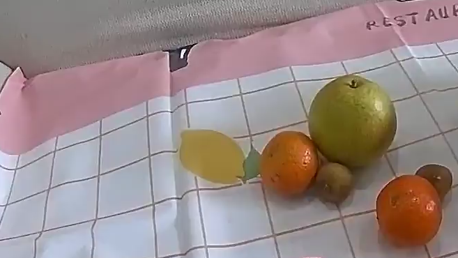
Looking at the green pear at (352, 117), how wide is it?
The green pear at (352, 117): about 60 mm.
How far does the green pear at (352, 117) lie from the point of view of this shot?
Close to 346 mm.
